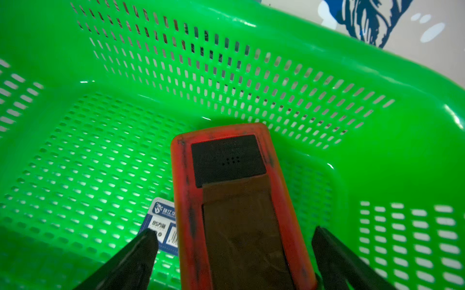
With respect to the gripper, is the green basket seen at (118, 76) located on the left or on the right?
left
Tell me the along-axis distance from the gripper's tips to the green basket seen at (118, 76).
~0.111 m
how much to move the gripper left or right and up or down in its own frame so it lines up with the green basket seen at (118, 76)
left: 0.117 m, then up: 0.072 m
